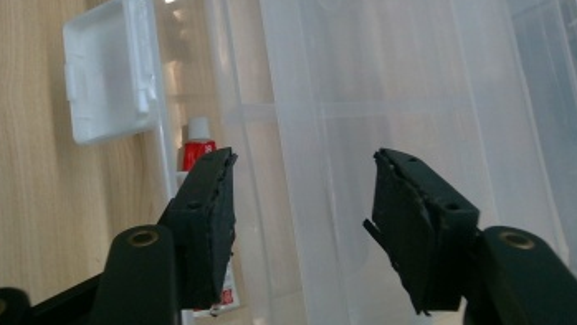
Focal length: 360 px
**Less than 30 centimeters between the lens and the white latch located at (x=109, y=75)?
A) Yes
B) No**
A)

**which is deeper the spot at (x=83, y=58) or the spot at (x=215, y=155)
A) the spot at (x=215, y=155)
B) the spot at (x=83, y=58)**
B)

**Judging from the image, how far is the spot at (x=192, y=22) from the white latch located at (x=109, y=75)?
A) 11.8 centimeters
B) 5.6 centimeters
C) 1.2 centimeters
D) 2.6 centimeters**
A)

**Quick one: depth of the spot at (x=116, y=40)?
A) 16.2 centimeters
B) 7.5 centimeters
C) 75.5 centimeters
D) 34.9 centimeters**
A)

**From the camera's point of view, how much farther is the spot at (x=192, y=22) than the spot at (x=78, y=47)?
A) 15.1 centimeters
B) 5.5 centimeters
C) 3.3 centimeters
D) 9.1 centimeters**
D)

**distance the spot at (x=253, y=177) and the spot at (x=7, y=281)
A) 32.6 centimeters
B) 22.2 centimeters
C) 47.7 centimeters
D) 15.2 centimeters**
D)

